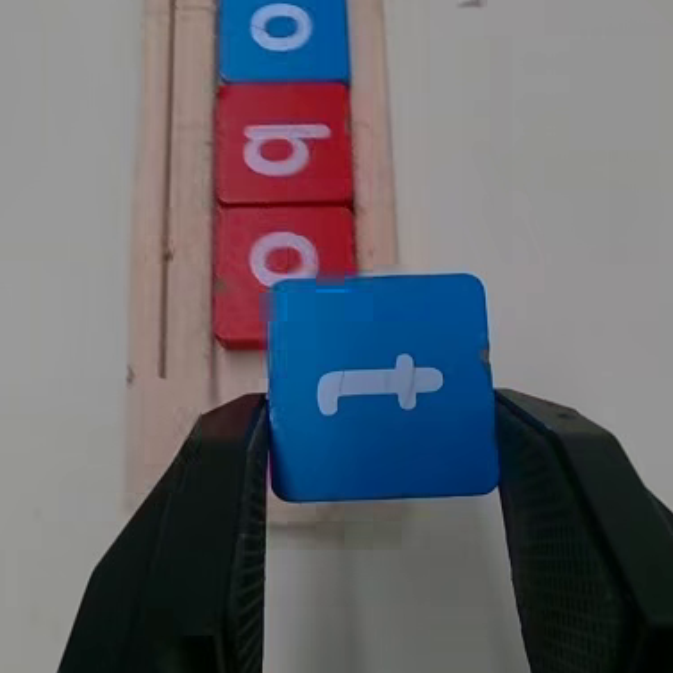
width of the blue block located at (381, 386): 3 centimetres
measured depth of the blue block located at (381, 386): 10 centimetres
